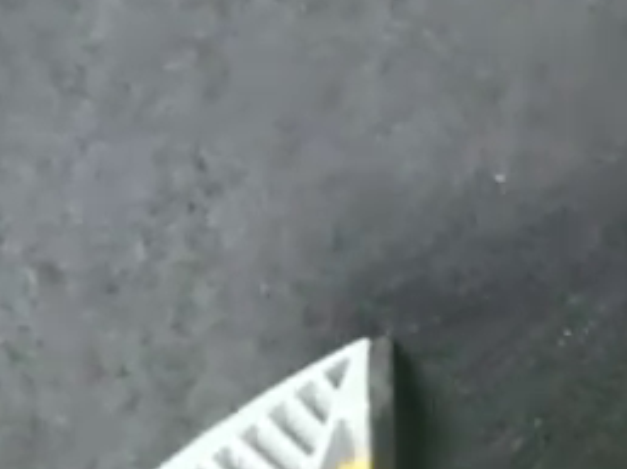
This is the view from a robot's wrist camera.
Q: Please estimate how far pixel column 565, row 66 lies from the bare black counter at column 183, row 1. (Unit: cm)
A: Roughly 4.2 cm
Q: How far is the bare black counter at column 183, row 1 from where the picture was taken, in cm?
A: Roughly 11.9 cm
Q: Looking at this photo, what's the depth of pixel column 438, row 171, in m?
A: Roughly 0.121 m
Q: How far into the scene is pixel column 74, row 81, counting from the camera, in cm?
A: Roughly 12.0 cm
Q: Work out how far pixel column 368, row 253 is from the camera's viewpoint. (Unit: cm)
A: Roughly 12.3 cm
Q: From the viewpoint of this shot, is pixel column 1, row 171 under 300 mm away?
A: Yes
